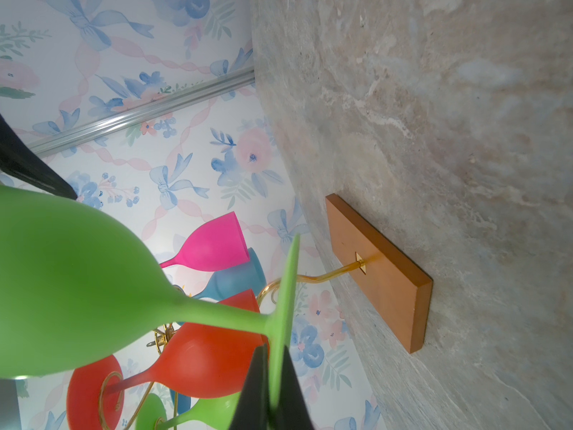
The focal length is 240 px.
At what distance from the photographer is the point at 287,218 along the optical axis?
29.80 inches

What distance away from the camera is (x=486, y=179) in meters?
0.171

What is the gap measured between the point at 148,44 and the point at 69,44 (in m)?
0.170

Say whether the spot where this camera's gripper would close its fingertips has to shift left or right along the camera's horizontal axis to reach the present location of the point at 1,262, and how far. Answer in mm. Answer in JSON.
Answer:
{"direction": "left", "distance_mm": 97}

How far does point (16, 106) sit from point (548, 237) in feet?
3.338

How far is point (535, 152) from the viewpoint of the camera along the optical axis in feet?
0.463

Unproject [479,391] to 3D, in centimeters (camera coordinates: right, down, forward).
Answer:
(18.6, 16.0, 24.4)

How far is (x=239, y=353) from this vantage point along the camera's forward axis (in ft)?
0.653

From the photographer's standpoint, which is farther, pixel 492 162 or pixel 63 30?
pixel 63 30

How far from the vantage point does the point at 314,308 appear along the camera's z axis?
705 mm

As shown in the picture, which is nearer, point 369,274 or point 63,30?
point 369,274

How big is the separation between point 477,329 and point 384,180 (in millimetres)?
154

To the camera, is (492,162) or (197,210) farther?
(197,210)

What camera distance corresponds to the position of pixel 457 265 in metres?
0.219

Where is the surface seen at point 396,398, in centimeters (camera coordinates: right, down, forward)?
(21.2, 33.2, 47.5)

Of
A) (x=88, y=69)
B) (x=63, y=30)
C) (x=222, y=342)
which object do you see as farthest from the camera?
(x=88, y=69)

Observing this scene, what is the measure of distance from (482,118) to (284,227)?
0.612 m

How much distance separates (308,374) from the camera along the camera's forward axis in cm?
66.9

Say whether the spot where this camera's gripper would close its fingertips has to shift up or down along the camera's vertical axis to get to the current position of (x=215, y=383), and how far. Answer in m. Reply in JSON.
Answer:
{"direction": "down", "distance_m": 0.083}

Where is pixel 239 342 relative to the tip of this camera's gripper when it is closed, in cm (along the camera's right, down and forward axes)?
(-3.3, 4.9, 10.9)

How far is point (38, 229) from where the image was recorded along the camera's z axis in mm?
91

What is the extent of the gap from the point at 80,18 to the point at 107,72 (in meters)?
0.138

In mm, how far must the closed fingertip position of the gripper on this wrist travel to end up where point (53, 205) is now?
114

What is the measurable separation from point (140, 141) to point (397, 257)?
2.741 feet

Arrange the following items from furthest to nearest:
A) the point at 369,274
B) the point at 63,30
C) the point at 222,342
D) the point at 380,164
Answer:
the point at 63,30
the point at 369,274
the point at 380,164
the point at 222,342

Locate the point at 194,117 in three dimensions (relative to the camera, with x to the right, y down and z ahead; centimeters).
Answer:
(-31.6, -30.8, 80.6)

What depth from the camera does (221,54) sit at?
0.729 meters
